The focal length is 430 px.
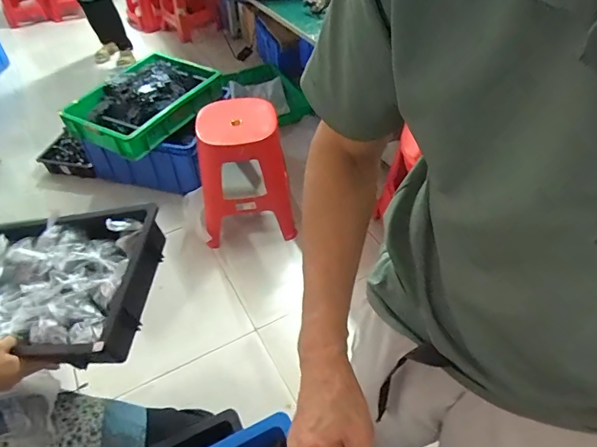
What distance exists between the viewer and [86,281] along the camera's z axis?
2.502ft

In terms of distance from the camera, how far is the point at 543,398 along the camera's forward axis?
39.1 cm

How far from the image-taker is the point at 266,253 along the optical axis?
1.661 metres

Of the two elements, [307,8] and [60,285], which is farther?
[307,8]

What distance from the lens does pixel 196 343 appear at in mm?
1402

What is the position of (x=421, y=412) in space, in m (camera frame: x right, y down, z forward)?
(0.156, 0.242, 0.561)

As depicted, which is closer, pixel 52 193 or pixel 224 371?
pixel 224 371

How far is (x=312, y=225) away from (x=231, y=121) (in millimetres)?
1066

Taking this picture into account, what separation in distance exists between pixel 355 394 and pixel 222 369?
109.8cm

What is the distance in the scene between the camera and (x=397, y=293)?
514 mm

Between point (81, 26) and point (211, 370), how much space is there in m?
2.157

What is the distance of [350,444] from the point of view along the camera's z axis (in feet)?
1.182

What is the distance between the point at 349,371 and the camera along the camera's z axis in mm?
384

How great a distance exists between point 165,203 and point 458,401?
1539 millimetres

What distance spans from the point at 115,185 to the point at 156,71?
0.537 meters

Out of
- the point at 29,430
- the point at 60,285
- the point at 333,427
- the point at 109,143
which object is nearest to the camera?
the point at 333,427

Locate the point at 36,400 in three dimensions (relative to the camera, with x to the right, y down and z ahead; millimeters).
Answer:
(-450, 304, 698)

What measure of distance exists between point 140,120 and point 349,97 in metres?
1.440

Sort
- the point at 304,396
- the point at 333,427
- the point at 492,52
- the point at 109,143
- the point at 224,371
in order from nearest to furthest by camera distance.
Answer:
the point at 492,52
the point at 333,427
the point at 304,396
the point at 224,371
the point at 109,143

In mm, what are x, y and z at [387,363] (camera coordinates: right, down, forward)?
(112, 180, 557)

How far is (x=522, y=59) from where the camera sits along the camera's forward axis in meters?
0.230

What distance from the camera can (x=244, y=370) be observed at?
1393 mm

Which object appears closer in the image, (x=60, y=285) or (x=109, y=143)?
(x=60, y=285)
